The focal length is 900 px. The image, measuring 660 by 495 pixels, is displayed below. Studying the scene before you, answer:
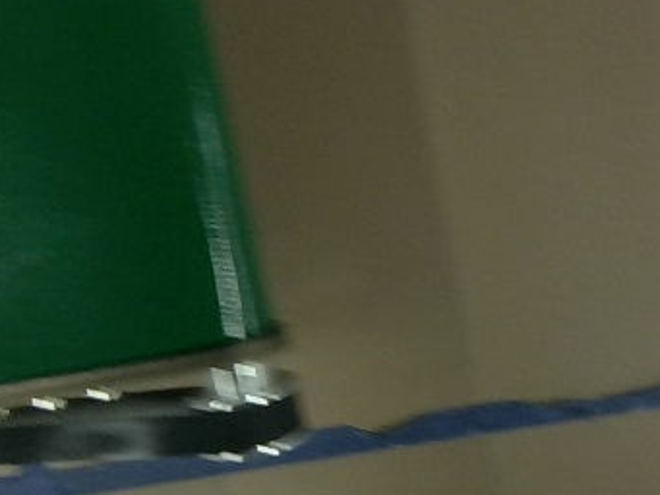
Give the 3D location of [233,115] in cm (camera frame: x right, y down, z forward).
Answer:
(-2.9, -4.0, 27.6)

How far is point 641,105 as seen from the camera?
26.6 centimetres

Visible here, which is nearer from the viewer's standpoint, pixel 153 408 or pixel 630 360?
pixel 153 408

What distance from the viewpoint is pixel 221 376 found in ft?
0.752

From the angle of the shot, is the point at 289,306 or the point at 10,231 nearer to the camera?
the point at 10,231

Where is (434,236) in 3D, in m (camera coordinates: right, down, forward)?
(0.032, -0.003, 0.276)

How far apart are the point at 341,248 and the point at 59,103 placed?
0.320 ft

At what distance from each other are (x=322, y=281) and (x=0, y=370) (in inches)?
3.86

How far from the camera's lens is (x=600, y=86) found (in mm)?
266

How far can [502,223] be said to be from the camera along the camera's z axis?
274mm

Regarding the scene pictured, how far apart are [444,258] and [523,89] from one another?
0.057 metres

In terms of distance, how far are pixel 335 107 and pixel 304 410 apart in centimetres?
9.6

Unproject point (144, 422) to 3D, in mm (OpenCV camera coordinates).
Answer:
(-47, 45, 231)

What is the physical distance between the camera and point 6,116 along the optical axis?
220mm

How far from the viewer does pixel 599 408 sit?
278 millimetres

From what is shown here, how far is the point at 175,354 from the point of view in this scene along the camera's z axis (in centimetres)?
22.3

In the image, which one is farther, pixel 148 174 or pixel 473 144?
pixel 473 144

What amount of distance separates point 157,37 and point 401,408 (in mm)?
137

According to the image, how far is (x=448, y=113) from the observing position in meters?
0.272

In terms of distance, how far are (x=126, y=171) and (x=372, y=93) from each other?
8.7 cm

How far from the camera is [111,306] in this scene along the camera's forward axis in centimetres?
22.3
